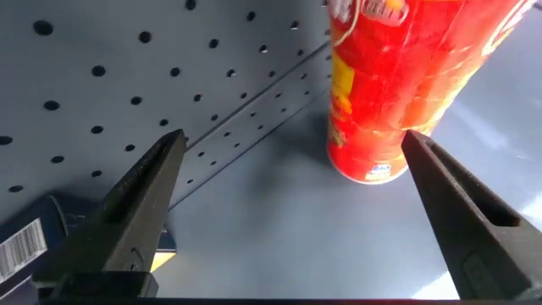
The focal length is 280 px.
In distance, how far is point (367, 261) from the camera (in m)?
0.193

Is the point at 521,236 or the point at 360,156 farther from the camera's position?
the point at 360,156

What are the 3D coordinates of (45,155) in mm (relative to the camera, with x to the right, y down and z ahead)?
(-110, 0, 134)

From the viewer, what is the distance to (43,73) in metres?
0.108

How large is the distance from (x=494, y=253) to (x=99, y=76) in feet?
0.510

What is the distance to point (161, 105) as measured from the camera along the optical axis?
152 millimetres

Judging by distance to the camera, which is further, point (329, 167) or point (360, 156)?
point (329, 167)

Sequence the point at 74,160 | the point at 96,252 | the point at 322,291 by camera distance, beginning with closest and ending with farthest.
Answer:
the point at 96,252 → the point at 74,160 → the point at 322,291

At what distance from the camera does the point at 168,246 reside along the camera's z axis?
21.7cm

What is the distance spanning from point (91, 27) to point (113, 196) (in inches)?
2.75

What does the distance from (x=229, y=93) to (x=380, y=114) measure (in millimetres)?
93

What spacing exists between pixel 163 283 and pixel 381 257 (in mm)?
165

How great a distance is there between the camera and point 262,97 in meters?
0.197

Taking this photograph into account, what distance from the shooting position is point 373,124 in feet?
0.440

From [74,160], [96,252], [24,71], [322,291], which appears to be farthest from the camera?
[322,291]

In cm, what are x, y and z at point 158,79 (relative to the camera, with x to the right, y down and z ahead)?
(-5.7, -3.9, 14.1)

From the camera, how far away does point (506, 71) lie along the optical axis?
237 mm

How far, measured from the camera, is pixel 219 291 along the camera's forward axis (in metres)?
0.206

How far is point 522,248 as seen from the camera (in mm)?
69

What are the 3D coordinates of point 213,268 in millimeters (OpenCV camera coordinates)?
(-43, 87, 212)

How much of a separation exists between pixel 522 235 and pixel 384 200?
134 millimetres

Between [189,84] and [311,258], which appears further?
[311,258]

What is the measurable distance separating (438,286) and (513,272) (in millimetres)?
140
